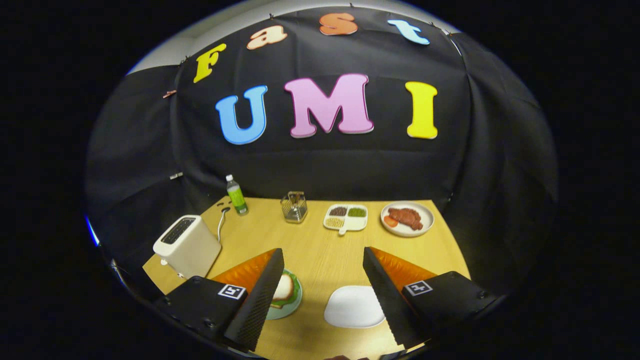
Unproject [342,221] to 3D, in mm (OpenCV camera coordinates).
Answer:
(64, 143, 566)

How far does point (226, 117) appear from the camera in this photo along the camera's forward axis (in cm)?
68.2

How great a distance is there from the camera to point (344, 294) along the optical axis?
30.1cm

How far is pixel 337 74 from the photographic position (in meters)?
0.532

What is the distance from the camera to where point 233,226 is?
630 millimetres

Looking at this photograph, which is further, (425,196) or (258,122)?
(425,196)

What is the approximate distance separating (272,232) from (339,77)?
2.506ft

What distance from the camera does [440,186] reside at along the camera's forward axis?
0.706m

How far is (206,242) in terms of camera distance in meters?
0.391

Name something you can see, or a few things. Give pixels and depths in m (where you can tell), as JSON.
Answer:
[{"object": "white tray", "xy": [354, 306], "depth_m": 0.264}, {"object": "green-labelled bottle", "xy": [236, 195], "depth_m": 0.658}, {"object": "white toaster", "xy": [187, 245]}, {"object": "wooden table", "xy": [320, 245], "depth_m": 0.485}, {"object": "pale green plate", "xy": [295, 306], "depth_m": 0.270}, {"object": "clear glass holder", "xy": [294, 206]}]

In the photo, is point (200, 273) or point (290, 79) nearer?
point (200, 273)

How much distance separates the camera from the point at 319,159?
28.66 inches

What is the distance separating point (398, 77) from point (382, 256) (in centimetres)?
76.4

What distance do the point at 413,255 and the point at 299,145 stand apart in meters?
0.659

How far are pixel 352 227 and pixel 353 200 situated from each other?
0.916ft

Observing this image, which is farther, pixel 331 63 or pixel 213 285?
pixel 331 63

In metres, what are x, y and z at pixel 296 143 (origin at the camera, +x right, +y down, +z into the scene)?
(-0.126, -0.224, 0.708)

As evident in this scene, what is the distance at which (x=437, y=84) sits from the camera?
1.544 feet
